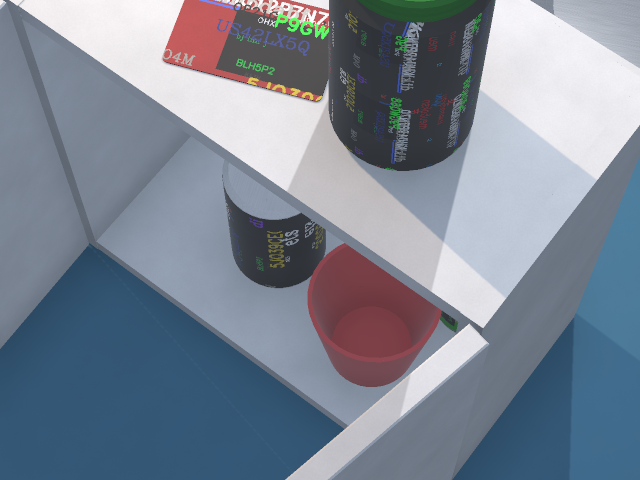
[request] I'm trying to figure out if the card located at column 255, row 43 or the cup located at column 367, row 318 is closer to the camera. Which?
[reply] the card
[request] Estimate how far from the lens the point at column 440, row 247 is.
[reply] 76 centimetres
[request] hey which is further back, the point at column 501, row 346 or the point at column 632, row 189
[reply] the point at column 632, row 189
[request] The point at column 271, row 261 is it farther from camera than the point at column 536, row 213?
[reply] yes
[request] Say the depth of the point at column 342, row 294.
[reply] 104 centimetres
